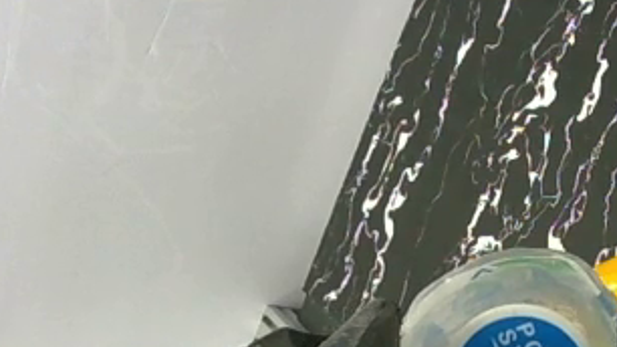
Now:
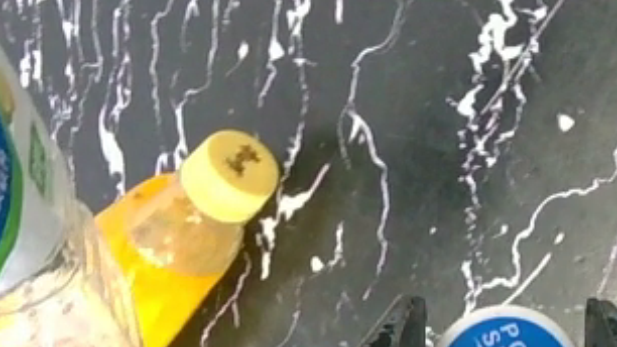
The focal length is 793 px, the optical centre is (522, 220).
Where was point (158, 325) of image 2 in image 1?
out of view
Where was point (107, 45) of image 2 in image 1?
[568, 185]
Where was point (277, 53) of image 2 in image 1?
out of view
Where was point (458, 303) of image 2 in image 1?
out of view
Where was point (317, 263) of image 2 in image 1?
out of view
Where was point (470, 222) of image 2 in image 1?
out of view
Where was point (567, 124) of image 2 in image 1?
out of view
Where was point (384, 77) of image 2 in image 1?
out of view
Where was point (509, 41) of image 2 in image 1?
out of view
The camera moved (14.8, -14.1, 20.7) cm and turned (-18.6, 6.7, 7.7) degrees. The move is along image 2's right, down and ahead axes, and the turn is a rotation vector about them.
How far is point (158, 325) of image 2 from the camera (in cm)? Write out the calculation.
Same point in image 1: out of view, so can't triangulate
Depth by eye ≈ 31.3 cm
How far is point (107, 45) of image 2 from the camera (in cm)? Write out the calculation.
Same point in image 1: (568, 185)
Lens distortion: small
With the camera's turn undone = (568, 185) rotated by (18.6, -6.7, -7.7) degrees = (451, -86)
Parallax in x = 451 - 107 = 344 px
Pixels from centre = 451 - 522 = -71 px
Depth = (focal length * move right - pixels from centre * move ahead) / parallax = (793 * 14.8 - (-71) * 20.7) / 344 = (11736.4 - (-1469.7)) / 344 = 13206.1 / 344 = 38.4 cm
